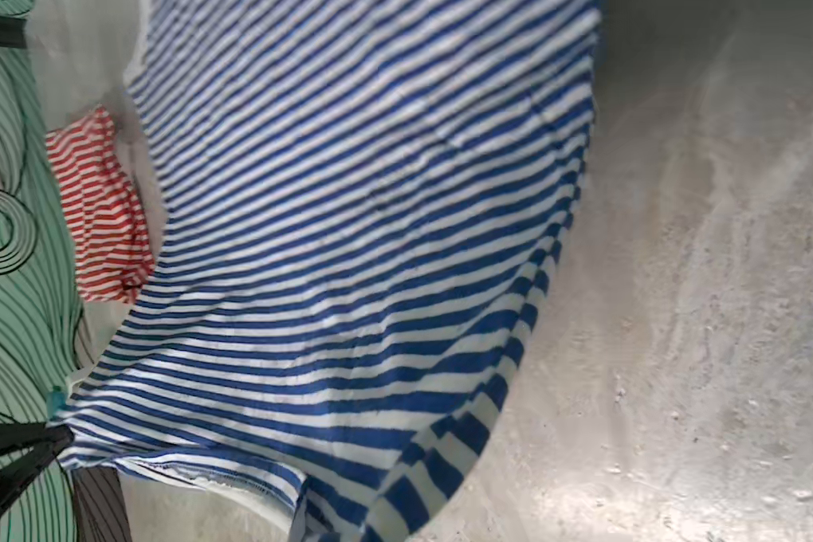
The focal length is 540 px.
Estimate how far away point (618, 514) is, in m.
0.214
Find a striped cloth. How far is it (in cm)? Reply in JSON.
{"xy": [100, 202], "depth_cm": 56.6}
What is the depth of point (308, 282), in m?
0.290
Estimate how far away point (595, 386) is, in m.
0.212
